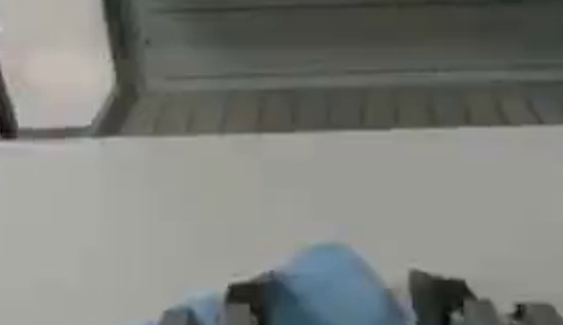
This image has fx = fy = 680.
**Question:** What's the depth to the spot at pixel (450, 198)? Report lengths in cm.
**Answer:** 26.4

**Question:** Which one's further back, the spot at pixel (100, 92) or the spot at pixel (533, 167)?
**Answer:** spot at pixel (100, 92)

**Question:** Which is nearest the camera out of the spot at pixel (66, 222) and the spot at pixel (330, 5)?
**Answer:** spot at pixel (66, 222)

